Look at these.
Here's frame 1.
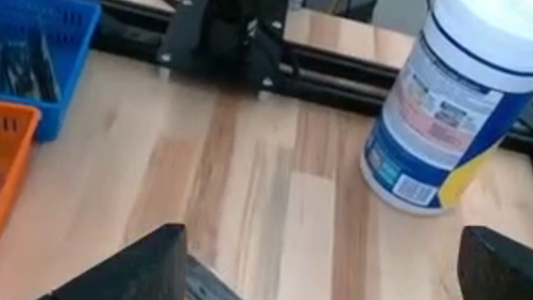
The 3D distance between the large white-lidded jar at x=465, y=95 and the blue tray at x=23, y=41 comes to 41 centimeters.
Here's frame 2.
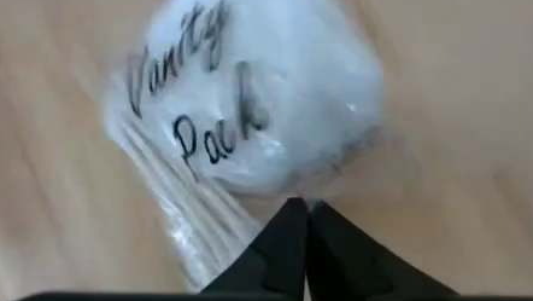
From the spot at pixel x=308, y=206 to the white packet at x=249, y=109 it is 3 centimeters.
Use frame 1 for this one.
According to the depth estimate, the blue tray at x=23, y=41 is 56 centimeters from the camera.
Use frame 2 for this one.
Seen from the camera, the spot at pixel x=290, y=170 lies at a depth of 11 centimeters.
